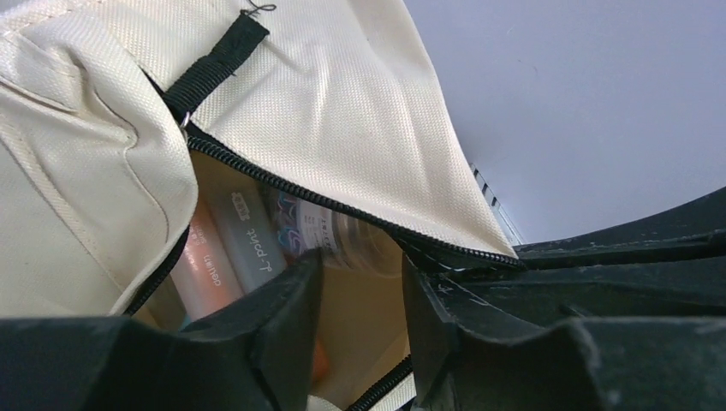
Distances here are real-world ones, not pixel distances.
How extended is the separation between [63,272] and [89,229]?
0.084ft

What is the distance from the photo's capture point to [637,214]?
0.52 m

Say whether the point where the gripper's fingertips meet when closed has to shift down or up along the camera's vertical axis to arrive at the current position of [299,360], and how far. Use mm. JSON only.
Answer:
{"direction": "down", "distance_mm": 22}

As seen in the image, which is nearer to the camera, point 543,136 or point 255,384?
point 255,384

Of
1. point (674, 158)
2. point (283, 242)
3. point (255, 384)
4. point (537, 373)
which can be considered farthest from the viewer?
point (674, 158)

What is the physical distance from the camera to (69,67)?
0.331 feet

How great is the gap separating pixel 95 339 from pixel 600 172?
23.44 inches

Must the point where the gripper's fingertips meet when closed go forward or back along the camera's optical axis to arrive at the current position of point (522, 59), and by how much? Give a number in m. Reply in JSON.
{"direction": "forward", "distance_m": 0.303}

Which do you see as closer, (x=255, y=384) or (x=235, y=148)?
(x=255, y=384)

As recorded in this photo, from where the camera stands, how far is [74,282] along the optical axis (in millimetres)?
145

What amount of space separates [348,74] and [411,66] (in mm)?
23

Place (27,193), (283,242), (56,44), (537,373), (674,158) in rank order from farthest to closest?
(674,158), (283,242), (27,193), (56,44), (537,373)

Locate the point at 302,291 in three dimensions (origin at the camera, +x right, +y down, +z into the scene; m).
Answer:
(-0.018, 0.023, 0.104)

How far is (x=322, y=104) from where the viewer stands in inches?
4.73

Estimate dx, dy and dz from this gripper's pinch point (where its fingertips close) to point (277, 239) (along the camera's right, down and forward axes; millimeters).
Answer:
(-37, -5, 18)

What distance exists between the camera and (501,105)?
501 mm

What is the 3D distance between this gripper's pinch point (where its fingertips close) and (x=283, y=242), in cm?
3.7

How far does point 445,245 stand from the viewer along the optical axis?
10.7 cm

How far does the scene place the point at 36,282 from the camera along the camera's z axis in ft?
0.46

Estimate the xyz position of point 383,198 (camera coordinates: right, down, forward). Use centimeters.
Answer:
(0.6, -0.4, 11.4)

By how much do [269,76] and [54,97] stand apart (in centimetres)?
6.1

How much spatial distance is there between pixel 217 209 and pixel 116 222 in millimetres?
40

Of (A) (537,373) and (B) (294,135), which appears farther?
(B) (294,135)

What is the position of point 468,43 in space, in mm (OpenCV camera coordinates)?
(132, -211, 464)

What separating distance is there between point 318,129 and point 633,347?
0.331ft

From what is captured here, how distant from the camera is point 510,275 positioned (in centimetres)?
10.9

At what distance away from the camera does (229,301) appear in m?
0.15
